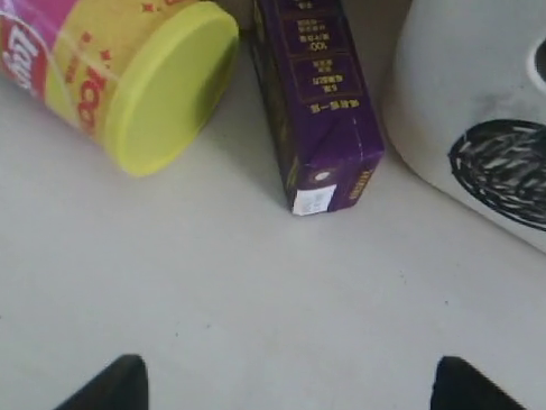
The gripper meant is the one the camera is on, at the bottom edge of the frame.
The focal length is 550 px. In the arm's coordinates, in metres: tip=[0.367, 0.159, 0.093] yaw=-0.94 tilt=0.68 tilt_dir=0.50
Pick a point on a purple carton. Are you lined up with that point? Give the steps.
Purple carton: pixel (318, 107)
Where the gripper would land if lowered straight down: (263, 409)
Error right in the image ~ 0.013 m
Error up in the image ~ 0.104 m
Image right, in the arm's axes = (cos(yaw), sin(yaw)) = (cos(-0.94), sin(-0.94)) = (0.590, -0.808)
Image up, in the arm's axes = (-sin(yaw), cos(yaw)) = (0.808, 0.590)
Move = error right * image right + error up * image up = 0.013 * (0.590, -0.808) + 0.104 * (0.808, 0.590) = (0.092, 0.051) m
New position = tip + move = (0.367, 0.159) + (0.092, 0.051) = (0.459, 0.210) m
Length of the move = sqrt(0.092**2 + 0.051**2) = 0.105 m
Lined up (within 0.02 m)? 0.105 >= 0.02, so no
